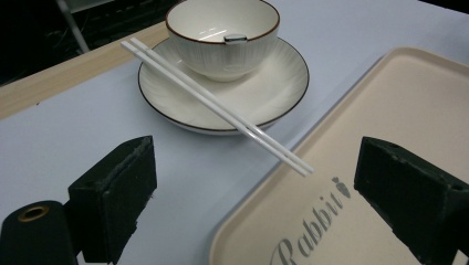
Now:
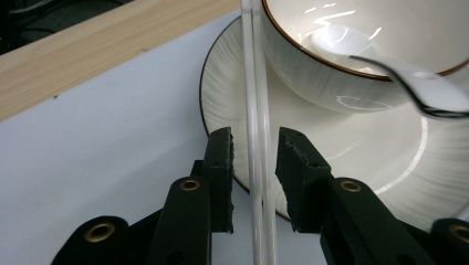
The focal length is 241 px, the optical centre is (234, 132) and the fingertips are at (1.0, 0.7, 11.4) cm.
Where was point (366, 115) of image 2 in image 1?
[252, 80]
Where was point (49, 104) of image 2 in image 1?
[33, 109]
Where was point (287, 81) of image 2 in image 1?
[194, 69]
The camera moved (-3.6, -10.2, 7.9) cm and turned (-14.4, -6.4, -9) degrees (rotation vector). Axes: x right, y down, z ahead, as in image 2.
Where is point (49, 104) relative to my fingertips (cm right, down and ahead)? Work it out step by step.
In image 1: (33, 109)
Lens distortion: small
Without the rotation = (33, 109) rotated by (14.4, 6.4, 9) degrees = (73, 20)
Disparity in y = 20 - 104 = -84 px
Pixels from centre = 20 - 132 = -112 px
Depth = (focal length * move down - pixels from centre * move ahead) / disparity = (241 * (-10.2) - (-112) * 7.9) / (-84) = (-2458.2 - (-884.8)) / (-84) = -1573.4 / (-84) = 18.7 cm
Right of the camera ~ -14.5 cm
Down from the camera ~ -2.2 cm
Offset = (right, down, depth) - fingertips = (-14.5, -2.2, 18.7) - (1.0, 0.7, 11.4) = (-15.5, -2.9, 7.3) cm
If I closed now, would that point be between the fingertips? no
